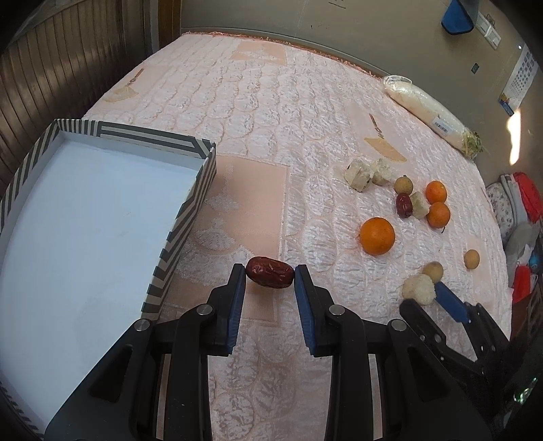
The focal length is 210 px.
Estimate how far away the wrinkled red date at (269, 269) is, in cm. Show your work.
Real span ≈ 1.7 cm
Endpoints: (265, 287), (273, 258)
Apparent span = √((273 - 265)² + (287 - 258)²) = 30 px
Depth = focal length × real span / apparent span = 210 × 1.7 / 30 = 11.9 cm
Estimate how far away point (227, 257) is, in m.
0.143
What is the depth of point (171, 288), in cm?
12.6
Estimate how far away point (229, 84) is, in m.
0.237
